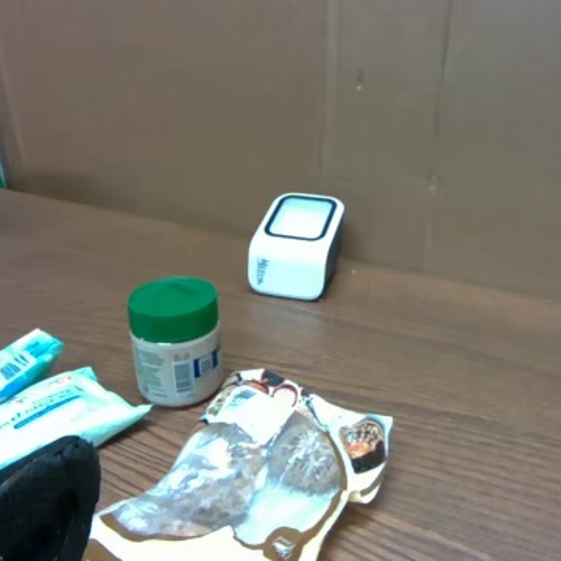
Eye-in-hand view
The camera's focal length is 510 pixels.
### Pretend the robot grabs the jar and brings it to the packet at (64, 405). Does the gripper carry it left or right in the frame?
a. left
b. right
a. left

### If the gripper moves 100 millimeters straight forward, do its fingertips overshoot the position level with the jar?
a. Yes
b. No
b. No

